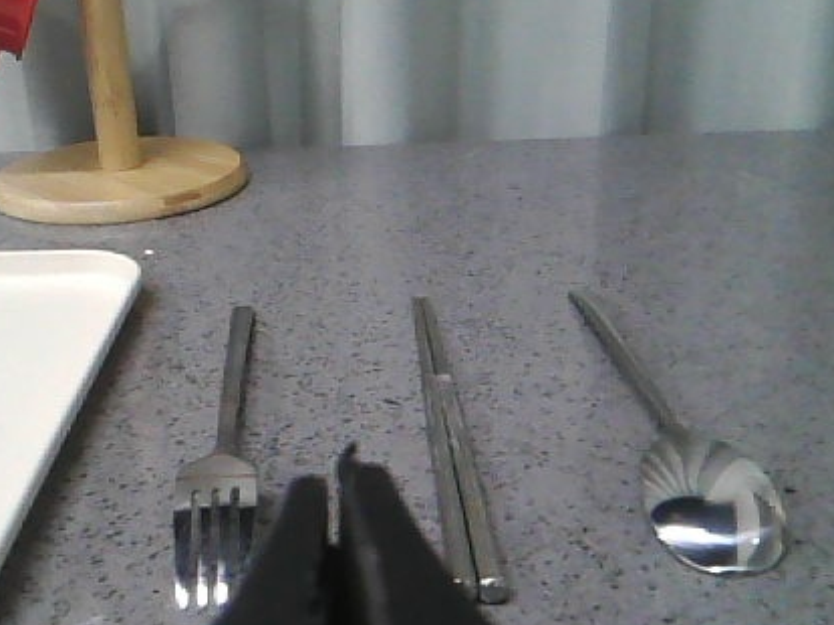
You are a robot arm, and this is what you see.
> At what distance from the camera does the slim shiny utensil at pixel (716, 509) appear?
Approximately 272 mm.
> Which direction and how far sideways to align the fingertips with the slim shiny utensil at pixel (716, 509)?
Right by 103 mm.
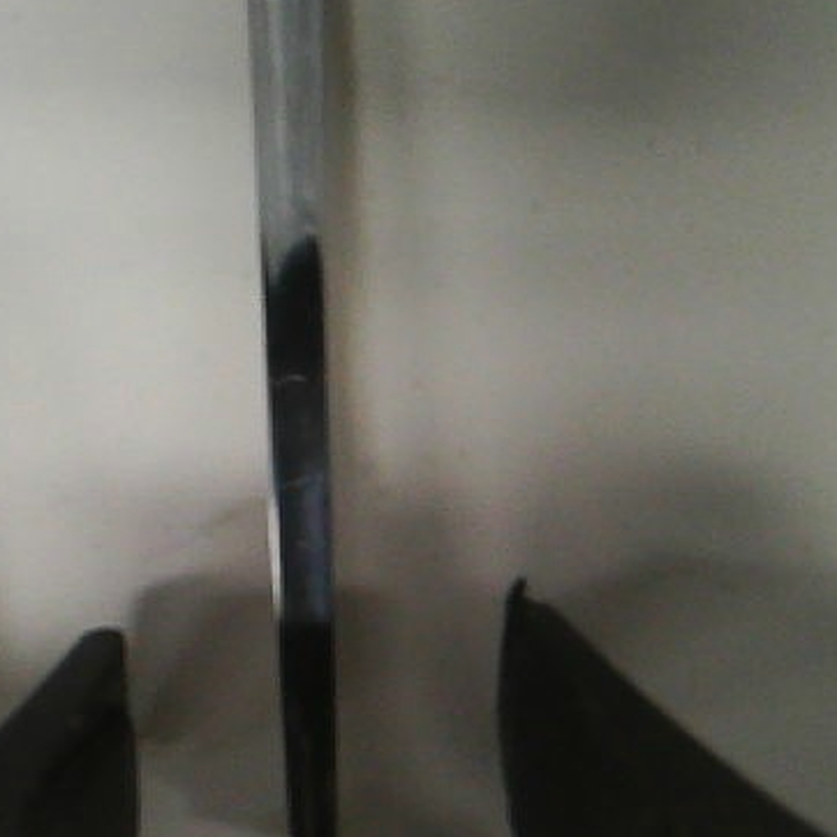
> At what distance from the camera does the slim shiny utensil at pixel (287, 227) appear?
Approximately 126 mm.
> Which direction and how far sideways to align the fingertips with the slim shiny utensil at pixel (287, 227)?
Left by 4 mm.
